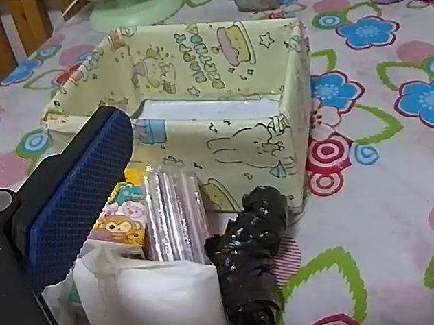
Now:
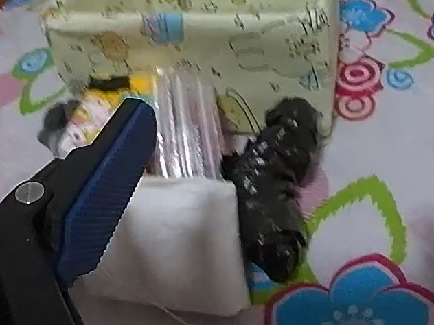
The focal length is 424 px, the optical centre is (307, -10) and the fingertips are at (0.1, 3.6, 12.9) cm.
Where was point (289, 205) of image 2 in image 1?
[263, 279]
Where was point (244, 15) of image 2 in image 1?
[222, 105]
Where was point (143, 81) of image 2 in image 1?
[135, 175]
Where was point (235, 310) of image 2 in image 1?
out of view
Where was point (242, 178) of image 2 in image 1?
[223, 258]
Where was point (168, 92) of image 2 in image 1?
[157, 187]
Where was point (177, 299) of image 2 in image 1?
out of view
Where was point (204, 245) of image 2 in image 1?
[193, 315]
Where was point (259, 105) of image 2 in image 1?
[238, 190]
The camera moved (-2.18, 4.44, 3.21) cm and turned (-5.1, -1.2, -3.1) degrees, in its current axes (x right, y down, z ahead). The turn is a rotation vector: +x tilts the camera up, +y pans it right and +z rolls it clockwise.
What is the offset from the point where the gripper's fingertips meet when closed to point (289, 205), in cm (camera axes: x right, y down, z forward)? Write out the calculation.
In image 1: (263, 279)
Lens distortion: too large to triangulate
Depth ≈ 19.0 cm
Right of the camera ≈ -0.9 cm
Down from the camera ≈ 10.7 cm
Offset = (right, down, depth) − fingertips = (-0.9, 10.7, 19.0) − (0.1, 3.6, 12.9) = (-1.0, 7.1, 6.1) cm
Between the fingers? no
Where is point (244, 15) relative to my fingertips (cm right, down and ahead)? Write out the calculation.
In image 1: (222, 105)
Lens distortion: too large to triangulate
Depth ≈ 23.8 cm
Right of the camera = (x − centre x) × depth / focal length = (244 − 307) × 23.8 / 424 = -3.5 cm
Down from the camera = (y − centre y) × depth / focal length = (15 − (-10)) × 23.8 / 424 = 1.4 cm
Offset = (right, down, depth) − fingertips = (-3.5, 1.4, 23.8) − (0.1, 3.6, 12.9) = (-3.6, -2.2, 10.9) cm
Between the fingers? no
